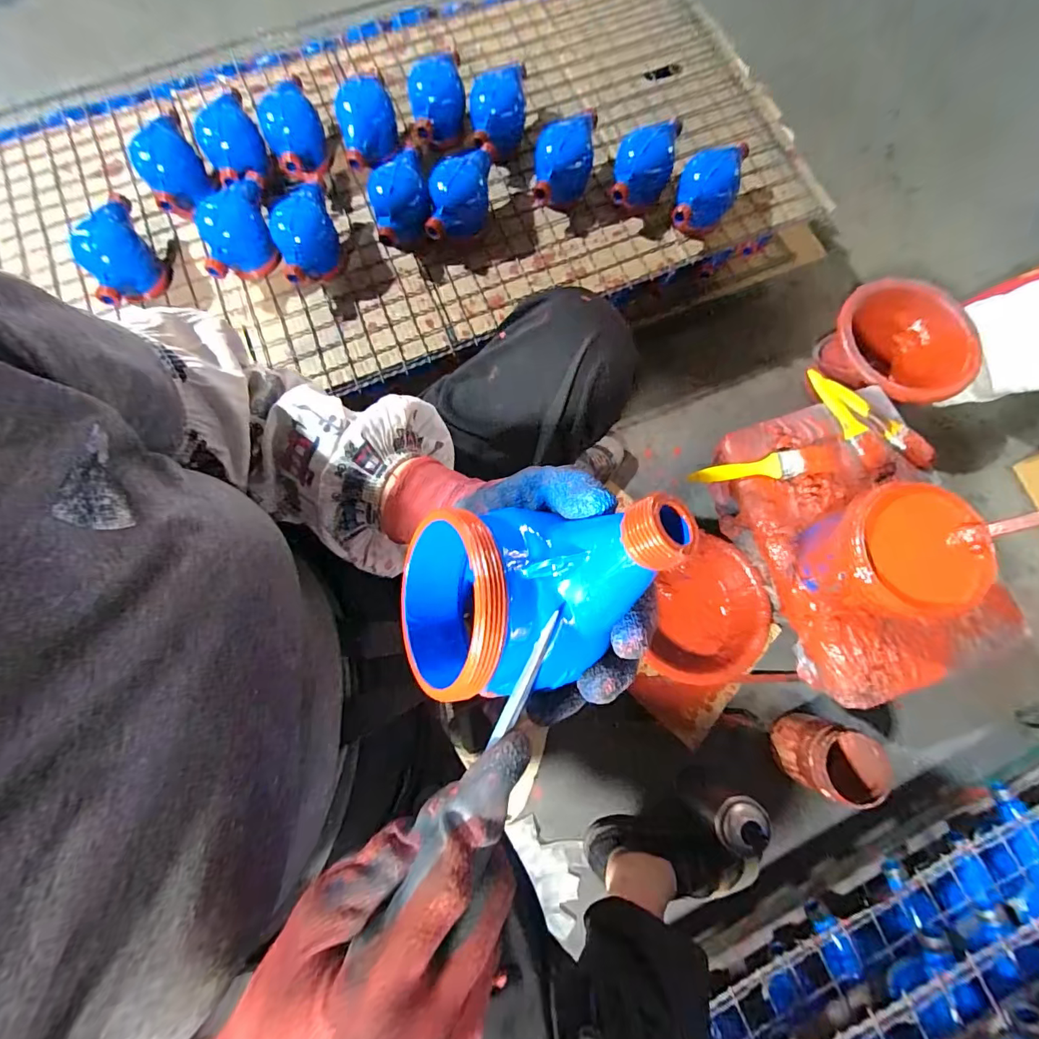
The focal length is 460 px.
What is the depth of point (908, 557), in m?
0.480
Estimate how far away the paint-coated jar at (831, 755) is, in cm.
66.1
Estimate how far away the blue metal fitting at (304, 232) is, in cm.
64.7
